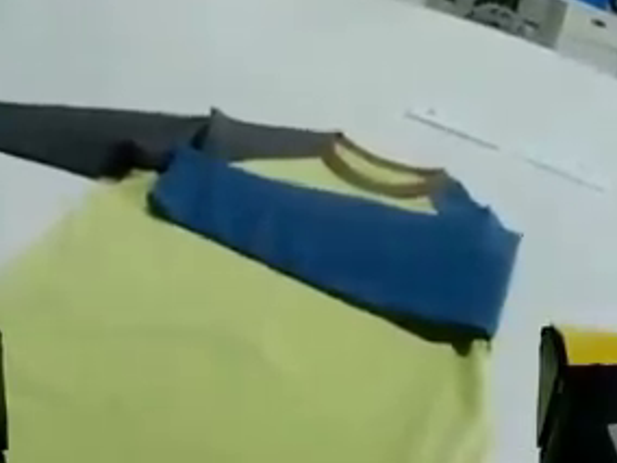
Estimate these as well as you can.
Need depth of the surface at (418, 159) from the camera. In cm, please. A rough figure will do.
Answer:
about 50 centimetres
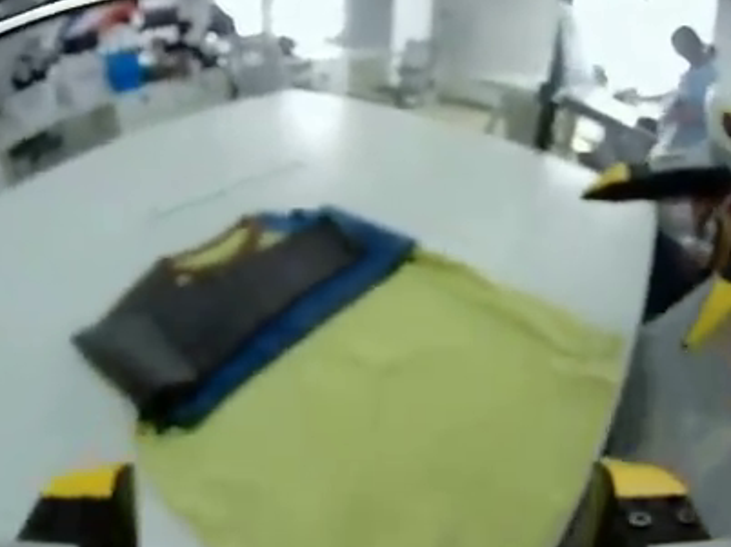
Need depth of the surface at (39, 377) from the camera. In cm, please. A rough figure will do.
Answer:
about 26 centimetres
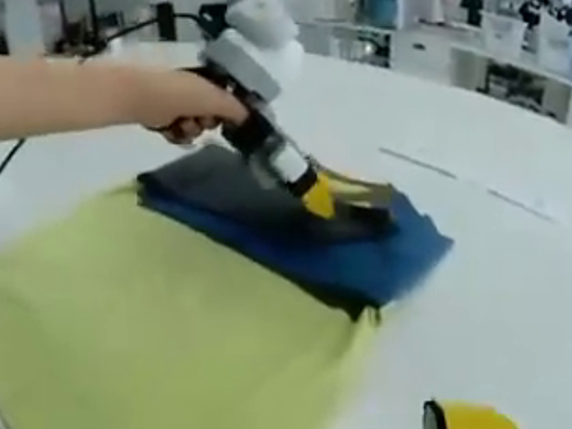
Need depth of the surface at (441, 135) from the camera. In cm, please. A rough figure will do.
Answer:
about 66 centimetres
